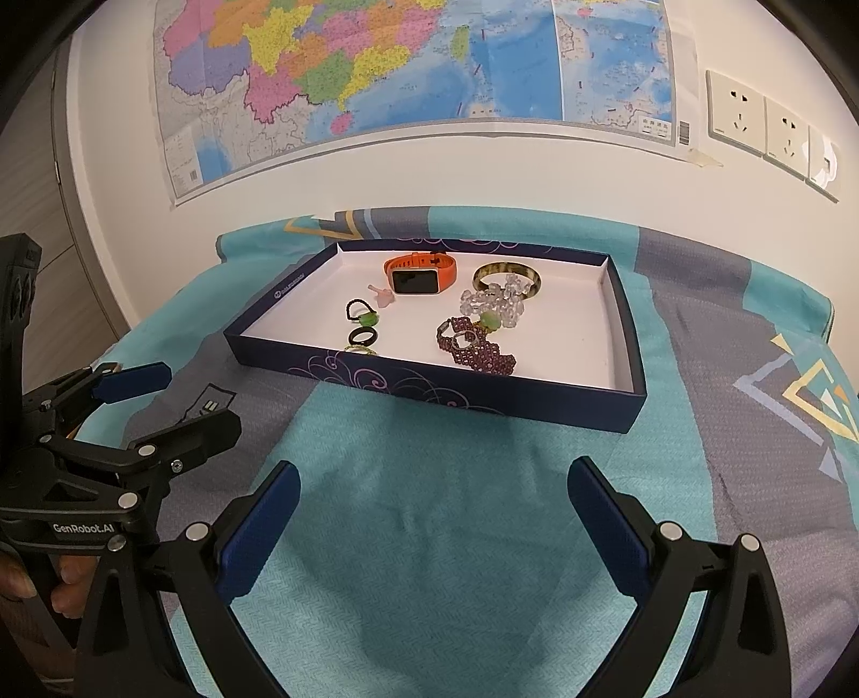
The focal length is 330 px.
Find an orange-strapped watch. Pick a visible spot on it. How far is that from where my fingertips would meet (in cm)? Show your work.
Where the fingertips would meet: at (434, 462), depth: about 12.9 cm
Orange-strapped watch: at (419, 272), depth: about 27.5 cm
Forward = object depth - fingertip depth = 27.5 - 12.9 = 14.6 cm
Right of the fingertips: about -1.2 cm
Down from the fingertips: about -12.2 cm
Total distance = sqrt(forward^2 + right^2 + down^2) = sqrt(14.6^2 + (-1.2)^2 + (-12.2)^2) = 19.1 cm
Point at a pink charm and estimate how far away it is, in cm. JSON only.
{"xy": [383, 294], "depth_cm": 27.8}
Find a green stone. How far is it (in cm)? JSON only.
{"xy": [490, 321], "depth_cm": 23.4}
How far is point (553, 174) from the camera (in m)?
0.308
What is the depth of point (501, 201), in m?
0.350
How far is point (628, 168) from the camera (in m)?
0.266
